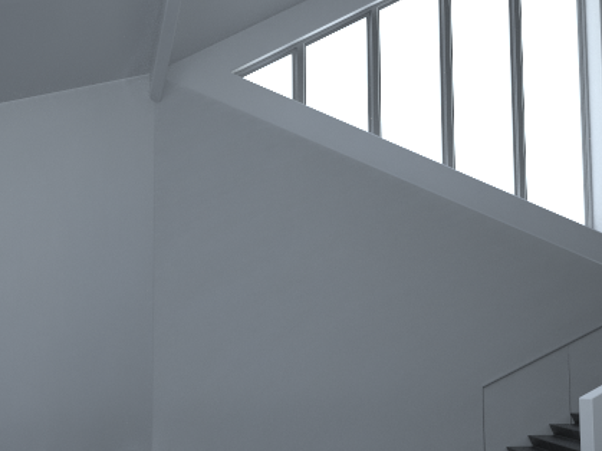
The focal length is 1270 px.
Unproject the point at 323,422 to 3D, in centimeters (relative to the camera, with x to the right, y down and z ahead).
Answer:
(34, 300, 1944)

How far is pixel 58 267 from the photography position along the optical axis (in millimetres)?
17117

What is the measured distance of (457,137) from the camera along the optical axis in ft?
69.8

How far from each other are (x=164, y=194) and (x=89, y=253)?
6.13ft

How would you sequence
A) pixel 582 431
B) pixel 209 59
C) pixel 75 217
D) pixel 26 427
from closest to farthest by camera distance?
1. pixel 582 431
2. pixel 26 427
3. pixel 75 217
4. pixel 209 59

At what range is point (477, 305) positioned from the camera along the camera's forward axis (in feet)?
66.9

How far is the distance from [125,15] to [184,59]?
2.11m

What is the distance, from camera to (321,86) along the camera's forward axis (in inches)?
813

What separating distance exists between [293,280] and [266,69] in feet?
11.5

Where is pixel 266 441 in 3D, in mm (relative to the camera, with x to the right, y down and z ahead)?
(-522, 3234, 19144)

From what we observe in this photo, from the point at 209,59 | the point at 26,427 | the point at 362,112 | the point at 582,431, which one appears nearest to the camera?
the point at 582,431

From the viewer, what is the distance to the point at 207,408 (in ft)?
62.2

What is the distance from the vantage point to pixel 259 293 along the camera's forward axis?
19353 millimetres

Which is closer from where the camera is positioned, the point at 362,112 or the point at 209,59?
the point at 209,59

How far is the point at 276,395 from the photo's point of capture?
63.2ft

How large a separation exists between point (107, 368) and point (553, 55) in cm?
951

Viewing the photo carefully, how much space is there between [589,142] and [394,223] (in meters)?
4.08

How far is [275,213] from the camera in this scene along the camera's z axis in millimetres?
19573

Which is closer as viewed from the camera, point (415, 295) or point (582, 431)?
point (582, 431)

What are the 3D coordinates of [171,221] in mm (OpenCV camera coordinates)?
(-1946, -55, 19089)

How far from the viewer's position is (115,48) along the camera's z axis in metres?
17.8

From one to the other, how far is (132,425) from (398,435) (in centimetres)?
420
